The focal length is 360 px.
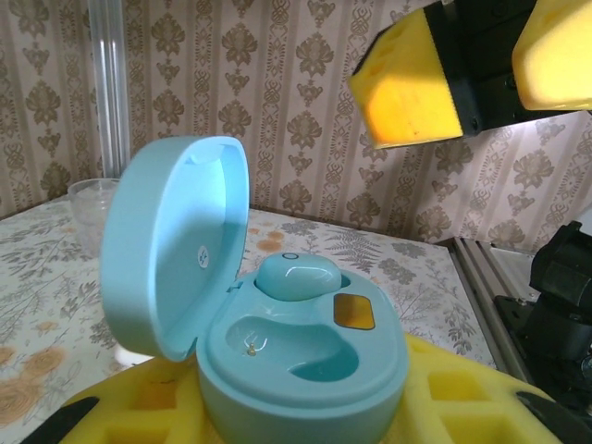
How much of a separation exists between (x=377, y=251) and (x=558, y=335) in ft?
0.918

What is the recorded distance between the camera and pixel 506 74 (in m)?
0.157

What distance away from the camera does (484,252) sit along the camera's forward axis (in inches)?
26.07

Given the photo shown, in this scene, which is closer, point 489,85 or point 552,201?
point 489,85

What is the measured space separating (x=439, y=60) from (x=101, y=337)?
0.379 metres

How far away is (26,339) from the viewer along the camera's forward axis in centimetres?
34.4

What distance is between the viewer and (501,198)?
673 millimetres

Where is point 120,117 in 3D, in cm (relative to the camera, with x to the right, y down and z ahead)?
(-36.9, -21.8, 74.0)

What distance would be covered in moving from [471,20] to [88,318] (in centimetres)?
42.1

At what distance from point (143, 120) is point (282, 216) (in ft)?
1.178

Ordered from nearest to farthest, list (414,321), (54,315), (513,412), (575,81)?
(513,412)
(575,81)
(54,315)
(414,321)

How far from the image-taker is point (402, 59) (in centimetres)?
13.7

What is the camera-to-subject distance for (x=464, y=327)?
17.80 inches

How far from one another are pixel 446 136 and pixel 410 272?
0.438 metres

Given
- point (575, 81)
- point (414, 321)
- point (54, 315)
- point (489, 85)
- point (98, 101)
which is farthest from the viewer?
point (98, 101)

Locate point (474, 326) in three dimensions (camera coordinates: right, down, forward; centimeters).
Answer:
(22.6, 13.3, 45.9)

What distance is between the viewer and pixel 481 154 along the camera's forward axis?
650 mm

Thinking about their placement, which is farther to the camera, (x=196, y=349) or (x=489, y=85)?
(x=489, y=85)

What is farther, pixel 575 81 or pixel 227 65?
pixel 227 65

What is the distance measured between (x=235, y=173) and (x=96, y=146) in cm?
77.0

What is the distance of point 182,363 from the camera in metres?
0.072

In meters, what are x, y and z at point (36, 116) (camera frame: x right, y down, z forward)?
(-0.433, -0.175, 0.587)

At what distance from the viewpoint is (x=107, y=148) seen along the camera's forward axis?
2.471 ft
